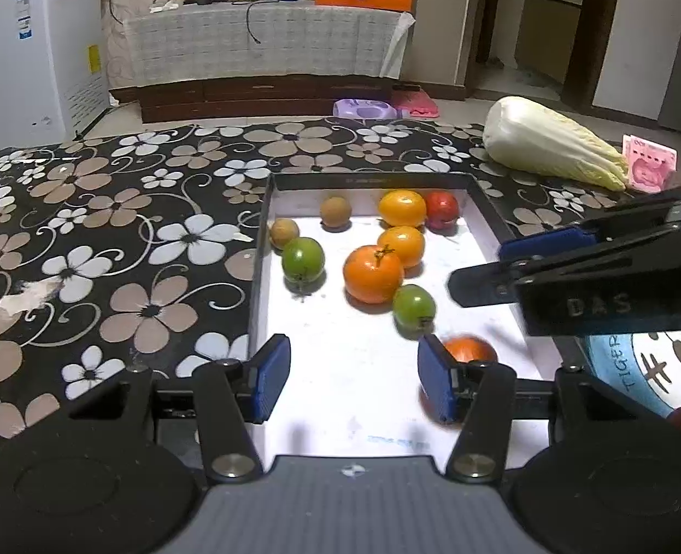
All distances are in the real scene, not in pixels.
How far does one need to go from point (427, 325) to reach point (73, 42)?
75.21 inches

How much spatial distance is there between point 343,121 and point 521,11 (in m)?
3.451

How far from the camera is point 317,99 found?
1668 mm

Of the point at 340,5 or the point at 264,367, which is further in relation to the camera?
the point at 340,5

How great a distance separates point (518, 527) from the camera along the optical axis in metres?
0.045

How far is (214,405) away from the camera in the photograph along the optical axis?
0.085 meters

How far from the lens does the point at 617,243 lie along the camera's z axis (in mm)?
119

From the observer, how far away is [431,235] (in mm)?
334

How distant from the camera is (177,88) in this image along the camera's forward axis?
1.554m

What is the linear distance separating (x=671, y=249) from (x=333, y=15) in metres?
1.693

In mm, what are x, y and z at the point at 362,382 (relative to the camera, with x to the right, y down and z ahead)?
(12, 60, 228)

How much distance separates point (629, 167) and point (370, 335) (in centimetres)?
45.8

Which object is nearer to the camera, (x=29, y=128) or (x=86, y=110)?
(x=29, y=128)

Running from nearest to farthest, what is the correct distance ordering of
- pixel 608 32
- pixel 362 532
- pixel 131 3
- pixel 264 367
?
pixel 362 532 → pixel 264 367 → pixel 131 3 → pixel 608 32

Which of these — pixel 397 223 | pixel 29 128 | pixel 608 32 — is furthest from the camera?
pixel 608 32

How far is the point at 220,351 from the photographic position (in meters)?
0.241

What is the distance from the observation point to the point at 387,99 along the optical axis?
67.37 inches

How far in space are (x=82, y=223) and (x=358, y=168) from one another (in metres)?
0.289

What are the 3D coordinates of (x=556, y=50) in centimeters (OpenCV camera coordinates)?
(168.9, -174.6, 250.7)

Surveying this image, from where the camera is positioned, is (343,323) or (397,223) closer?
(343,323)

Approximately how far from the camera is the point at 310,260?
27.0cm

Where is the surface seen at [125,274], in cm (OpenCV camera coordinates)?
(-16.5, 0.0, 28.4)

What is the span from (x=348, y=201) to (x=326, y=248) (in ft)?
0.149
